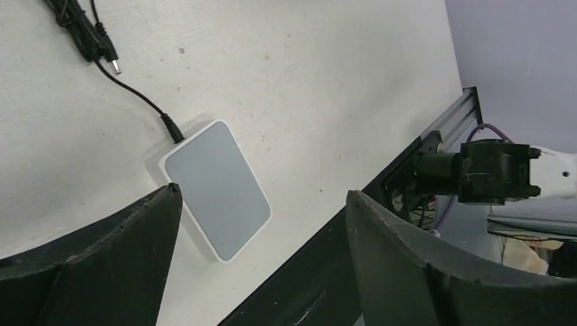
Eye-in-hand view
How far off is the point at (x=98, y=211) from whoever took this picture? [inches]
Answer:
10
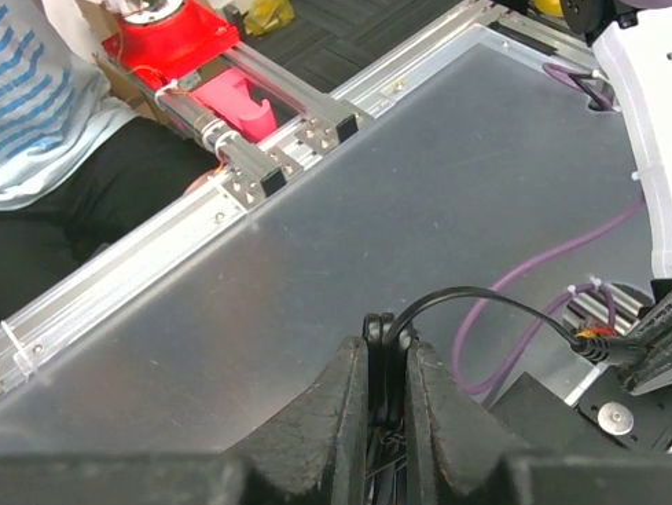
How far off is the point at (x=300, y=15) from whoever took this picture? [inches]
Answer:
98
